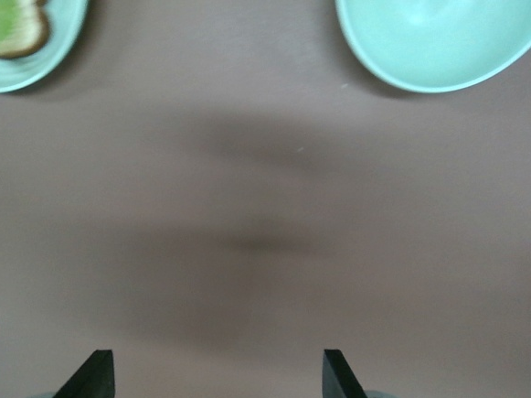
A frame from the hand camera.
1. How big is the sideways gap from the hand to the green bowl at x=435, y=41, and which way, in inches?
5.9 inches right
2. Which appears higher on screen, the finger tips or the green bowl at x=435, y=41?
the green bowl at x=435, y=41
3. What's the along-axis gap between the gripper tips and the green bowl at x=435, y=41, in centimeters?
10.6 centimeters
